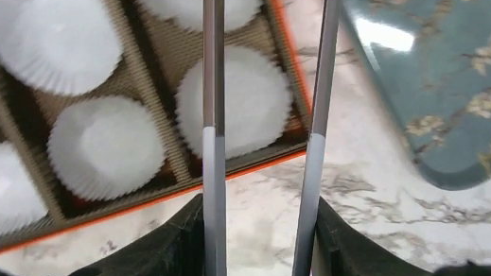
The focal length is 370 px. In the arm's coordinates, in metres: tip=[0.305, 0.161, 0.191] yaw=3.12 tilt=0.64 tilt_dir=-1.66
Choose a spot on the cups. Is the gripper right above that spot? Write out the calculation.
Cups: at (53, 10)
Where the gripper would land: (261, 133)
Error right in the picture ~ -0.156 m
Error up in the picture ~ 0.099 m
Picture right, in the arm's axes = (cos(yaw), sin(yaw)) = (cos(3.12), sin(3.12)) = (-1.000, 0.022)
Picture up, in the arm's axes = (-sin(yaw), cos(yaw)) = (-0.022, -1.000)
Move = error right * picture right + error up * picture up = -0.156 * (-1.000, 0.022) + 0.099 * (-0.022, -1.000) = (0.154, -0.102) m
Goal = tip + move = (0.305, 0.161) + (0.154, -0.102) = (0.459, 0.059) m
Distance to move = sqrt(0.154**2 + (-0.102)**2) = 0.185 m
Lined up (within 0.02 m)? 0.185 >= 0.02, so no
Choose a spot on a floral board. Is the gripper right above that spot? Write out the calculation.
Floral board: at (464, 48)
Where the gripper would land: (261, 133)
Error right in the picture ~ 0.171 m
Error up in the picture ~ 0.067 m
Picture right, in the arm's axes = (cos(yaw), sin(yaw)) = (cos(3.12), sin(3.12)) = (-1.000, 0.022)
Picture up, in the arm's axes = (-sin(yaw), cos(yaw)) = (-0.022, -1.000)
Move = error right * picture right + error up * picture up = 0.171 * (-1.000, 0.022) + 0.067 * (-0.022, -1.000) = (-0.172, -0.063) m
Goal = tip + move = (0.305, 0.161) + (-0.172, -0.063) = (0.133, 0.098) m
Distance to move = sqrt((-0.172)**2 + (-0.063)**2) = 0.183 m
Lined up (within 0.02 m)? 0.183 >= 0.02, so no
